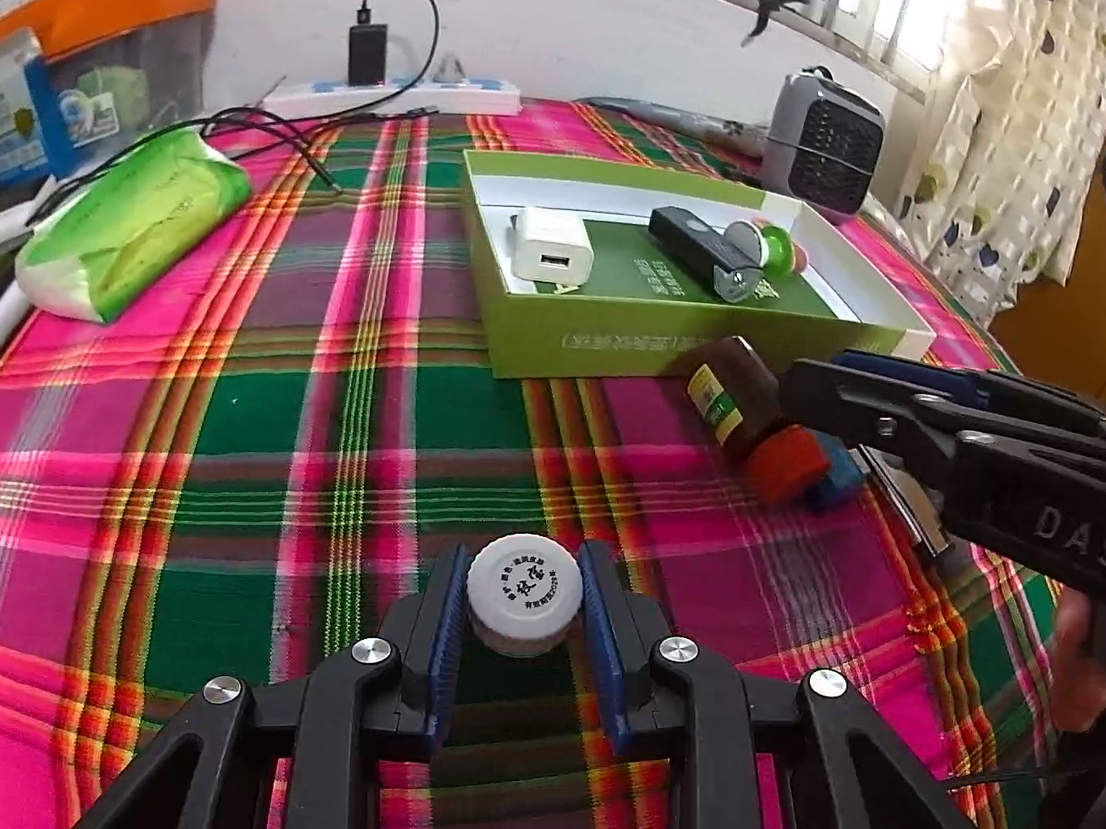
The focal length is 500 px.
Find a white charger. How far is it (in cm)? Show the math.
Location: (553, 247)
Opposite edges: (515, 242), (592, 251)
Apparent size = √((592 − 515)² + (251 − 242)²) = 78 px
True size ≈ 3.3 cm
Distance = focal length × true size ÷ apparent size = 500 × 3.3 ÷ 78 = 21.2 cm
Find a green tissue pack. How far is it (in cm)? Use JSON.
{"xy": [130, 225], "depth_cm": 17.1}
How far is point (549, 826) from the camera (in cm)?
8.6
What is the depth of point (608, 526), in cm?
14.2
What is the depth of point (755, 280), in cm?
22.4
